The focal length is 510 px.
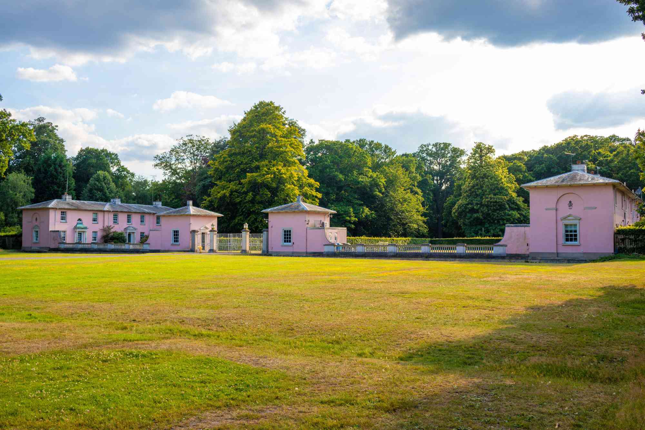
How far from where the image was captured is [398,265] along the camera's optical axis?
1031 inches

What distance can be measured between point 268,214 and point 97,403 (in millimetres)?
39552

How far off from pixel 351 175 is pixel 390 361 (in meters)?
50.8

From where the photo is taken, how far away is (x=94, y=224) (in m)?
56.6

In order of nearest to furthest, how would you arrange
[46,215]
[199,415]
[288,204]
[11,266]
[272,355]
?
[199,415], [272,355], [11,266], [288,204], [46,215]

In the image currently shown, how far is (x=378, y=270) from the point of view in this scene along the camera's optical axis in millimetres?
21594

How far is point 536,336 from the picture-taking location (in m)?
8.12

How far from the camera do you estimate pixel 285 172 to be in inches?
1865

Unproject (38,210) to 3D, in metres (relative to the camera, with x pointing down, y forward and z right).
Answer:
(-0.47, 52.84, -29.67)

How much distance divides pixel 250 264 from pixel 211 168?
99.2 feet

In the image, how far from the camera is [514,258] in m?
31.4

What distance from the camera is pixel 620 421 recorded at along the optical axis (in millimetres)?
4730

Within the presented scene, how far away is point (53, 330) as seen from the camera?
873 cm

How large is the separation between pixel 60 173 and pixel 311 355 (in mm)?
73383

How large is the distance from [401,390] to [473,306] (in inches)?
226

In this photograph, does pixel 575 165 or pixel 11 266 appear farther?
pixel 575 165

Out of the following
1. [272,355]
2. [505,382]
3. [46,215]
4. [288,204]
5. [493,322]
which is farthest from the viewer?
[46,215]

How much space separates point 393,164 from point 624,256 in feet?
127

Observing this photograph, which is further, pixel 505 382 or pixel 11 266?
pixel 11 266

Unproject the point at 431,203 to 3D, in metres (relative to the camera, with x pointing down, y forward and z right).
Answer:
(-1.73, 73.44, 15.77)

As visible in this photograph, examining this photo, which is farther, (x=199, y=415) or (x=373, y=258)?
(x=373, y=258)

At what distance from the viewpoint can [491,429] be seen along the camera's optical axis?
4664 mm

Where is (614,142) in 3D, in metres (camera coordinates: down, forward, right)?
(-8.97, 62.19, 35.91)
